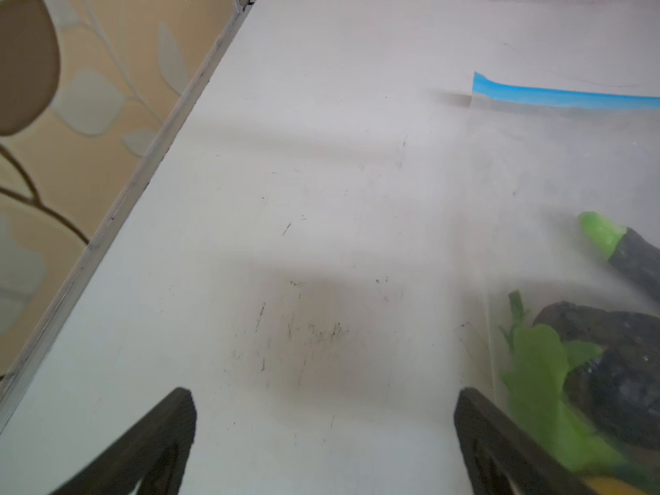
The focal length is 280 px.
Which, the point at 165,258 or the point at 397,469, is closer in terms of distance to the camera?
the point at 397,469

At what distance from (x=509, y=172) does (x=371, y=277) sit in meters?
0.142

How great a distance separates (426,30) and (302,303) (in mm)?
314

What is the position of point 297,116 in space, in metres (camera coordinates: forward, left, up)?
(0.273, 0.033, 0.121)

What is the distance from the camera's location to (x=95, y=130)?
0.272 metres

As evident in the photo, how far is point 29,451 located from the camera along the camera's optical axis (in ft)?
0.581

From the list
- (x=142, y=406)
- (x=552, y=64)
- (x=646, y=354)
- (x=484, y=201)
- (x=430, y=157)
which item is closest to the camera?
(x=646, y=354)

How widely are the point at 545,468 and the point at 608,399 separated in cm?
10.8

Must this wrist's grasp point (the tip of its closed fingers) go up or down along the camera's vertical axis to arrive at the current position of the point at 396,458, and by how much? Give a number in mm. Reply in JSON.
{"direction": "down", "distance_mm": 63}

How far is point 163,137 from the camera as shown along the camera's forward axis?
33.5 centimetres

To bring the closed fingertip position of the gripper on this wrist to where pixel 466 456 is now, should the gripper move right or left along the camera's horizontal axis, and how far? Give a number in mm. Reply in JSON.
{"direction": "right", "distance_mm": 46}

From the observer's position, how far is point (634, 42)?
0.273m

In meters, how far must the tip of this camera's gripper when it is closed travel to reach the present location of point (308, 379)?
0.092

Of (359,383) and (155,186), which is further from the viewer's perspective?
(155,186)

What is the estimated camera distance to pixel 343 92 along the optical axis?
281 millimetres

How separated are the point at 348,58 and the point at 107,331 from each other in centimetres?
32.9

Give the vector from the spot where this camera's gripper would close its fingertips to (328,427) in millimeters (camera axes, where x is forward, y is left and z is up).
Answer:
(74, -1, -52)

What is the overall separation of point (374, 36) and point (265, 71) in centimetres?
12.9

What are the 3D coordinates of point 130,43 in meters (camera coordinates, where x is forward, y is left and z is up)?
(0.288, 0.212, 0.203)

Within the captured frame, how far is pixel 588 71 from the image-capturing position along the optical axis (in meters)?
0.263

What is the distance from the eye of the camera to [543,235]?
20.3 centimetres

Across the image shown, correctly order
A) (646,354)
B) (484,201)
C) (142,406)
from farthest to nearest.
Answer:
(484,201) → (142,406) → (646,354)

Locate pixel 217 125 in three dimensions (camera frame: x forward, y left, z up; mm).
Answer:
(279, 115, 116)

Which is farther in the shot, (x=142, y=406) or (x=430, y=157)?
(x=430, y=157)

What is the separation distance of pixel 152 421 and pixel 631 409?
19.5 cm

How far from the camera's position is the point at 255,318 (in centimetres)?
19.8

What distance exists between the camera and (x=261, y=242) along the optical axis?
0.222m
